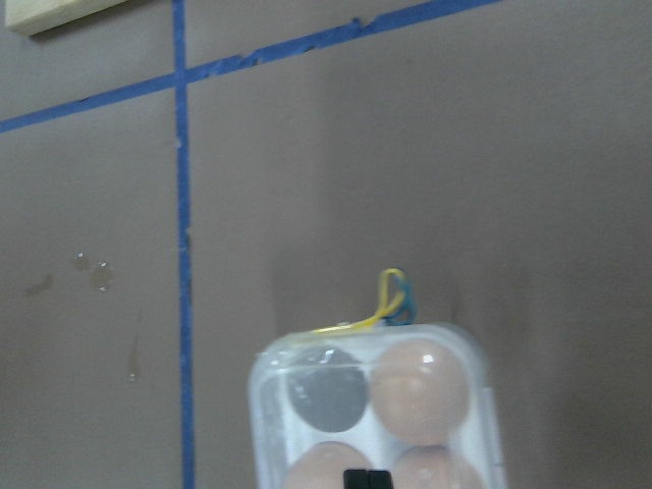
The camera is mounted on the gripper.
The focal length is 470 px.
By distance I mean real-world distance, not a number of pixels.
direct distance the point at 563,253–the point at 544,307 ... 1.1 inches
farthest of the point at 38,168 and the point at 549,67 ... the point at 38,168
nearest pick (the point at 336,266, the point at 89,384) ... the point at 336,266
